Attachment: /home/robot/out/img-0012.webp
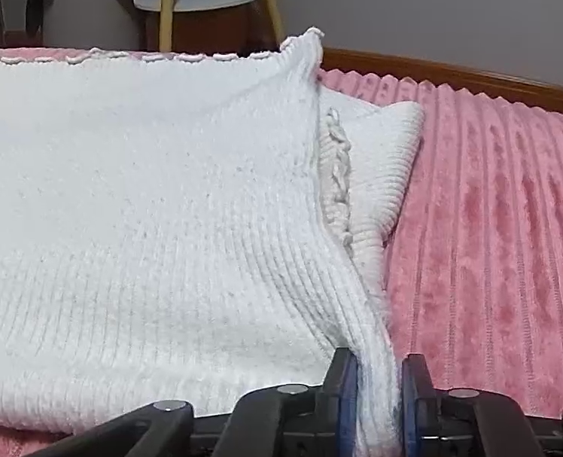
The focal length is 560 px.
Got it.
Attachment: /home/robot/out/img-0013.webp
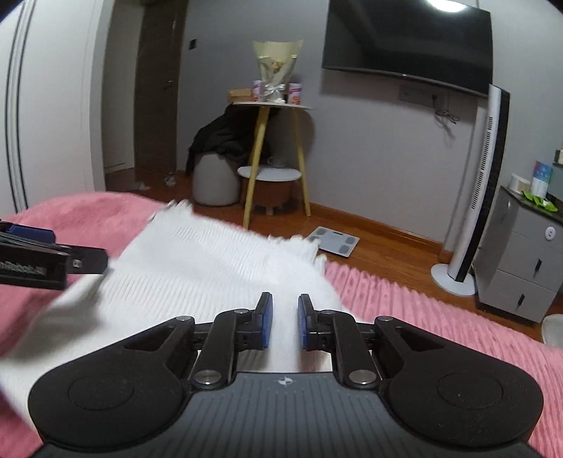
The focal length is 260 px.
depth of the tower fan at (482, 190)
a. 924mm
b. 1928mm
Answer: a
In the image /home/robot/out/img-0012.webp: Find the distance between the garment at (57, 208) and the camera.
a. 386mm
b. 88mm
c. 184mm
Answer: c
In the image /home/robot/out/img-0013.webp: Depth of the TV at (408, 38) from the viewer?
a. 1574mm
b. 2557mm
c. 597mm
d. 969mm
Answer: d
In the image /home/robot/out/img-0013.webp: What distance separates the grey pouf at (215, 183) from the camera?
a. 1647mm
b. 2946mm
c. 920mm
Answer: a
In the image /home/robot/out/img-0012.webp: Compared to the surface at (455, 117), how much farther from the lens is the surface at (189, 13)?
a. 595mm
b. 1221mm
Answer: b
